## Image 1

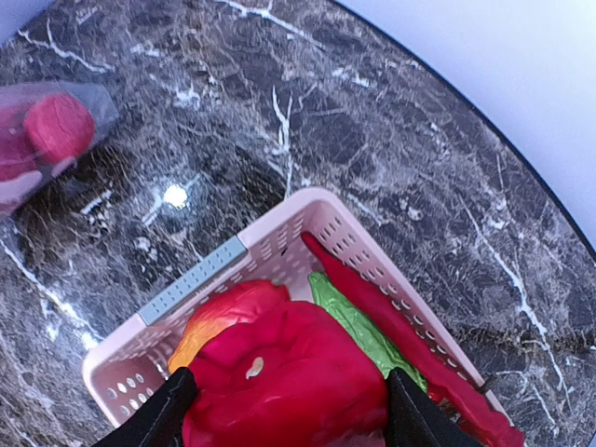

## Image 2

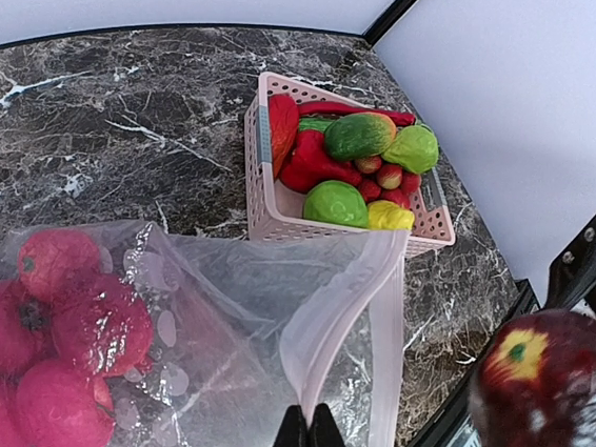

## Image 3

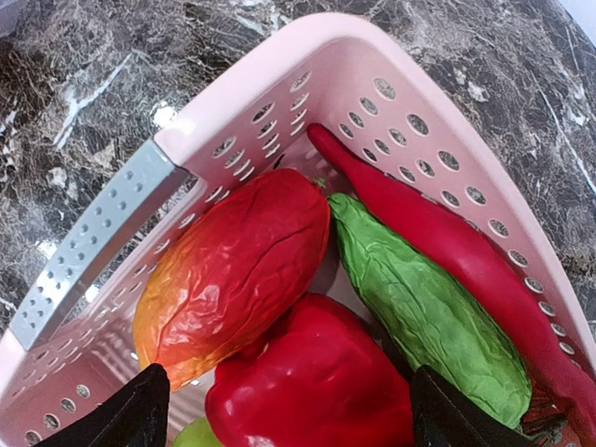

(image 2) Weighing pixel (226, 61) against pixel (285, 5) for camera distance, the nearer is pixel (226, 61).
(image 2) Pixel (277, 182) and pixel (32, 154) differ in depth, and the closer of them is pixel (32, 154).
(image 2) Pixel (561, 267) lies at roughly 0.16 meters from the camera.
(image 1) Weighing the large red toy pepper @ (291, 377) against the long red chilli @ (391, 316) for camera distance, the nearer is the large red toy pepper.
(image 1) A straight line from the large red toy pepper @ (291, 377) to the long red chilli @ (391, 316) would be 0.14 meters long.
